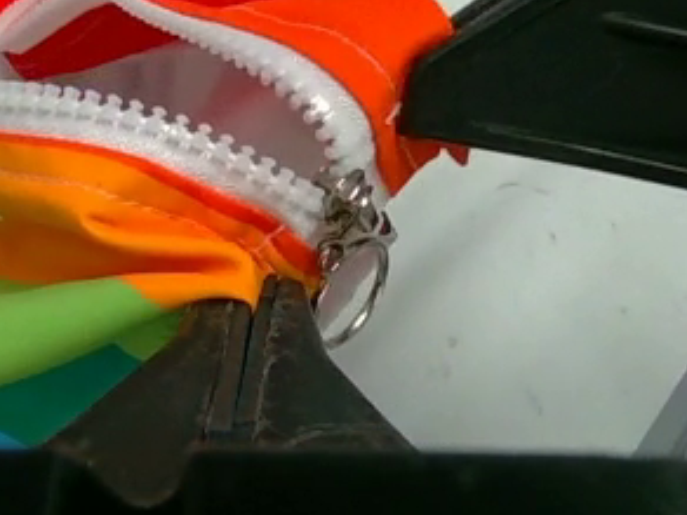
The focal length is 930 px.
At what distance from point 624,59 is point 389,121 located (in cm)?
4.1

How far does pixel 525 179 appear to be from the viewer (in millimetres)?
502

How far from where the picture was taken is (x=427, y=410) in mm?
414

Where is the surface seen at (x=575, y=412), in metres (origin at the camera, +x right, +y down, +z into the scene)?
(0.112, 0.075, 0.462)

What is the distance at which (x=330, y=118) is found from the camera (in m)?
0.140

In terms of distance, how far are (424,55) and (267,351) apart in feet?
0.206

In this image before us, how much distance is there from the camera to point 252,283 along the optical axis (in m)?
0.132

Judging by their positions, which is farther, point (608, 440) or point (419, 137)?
point (608, 440)

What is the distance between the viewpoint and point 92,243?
0.139 m

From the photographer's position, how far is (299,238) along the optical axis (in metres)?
0.141

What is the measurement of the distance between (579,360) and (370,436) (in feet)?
1.348

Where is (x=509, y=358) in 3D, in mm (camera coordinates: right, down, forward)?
(79, 48, 451)

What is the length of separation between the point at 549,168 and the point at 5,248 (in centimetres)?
40.0

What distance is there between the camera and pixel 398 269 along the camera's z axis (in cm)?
43.3

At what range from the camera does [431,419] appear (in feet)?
1.359

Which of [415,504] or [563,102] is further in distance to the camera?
[563,102]

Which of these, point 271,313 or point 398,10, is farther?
point 398,10

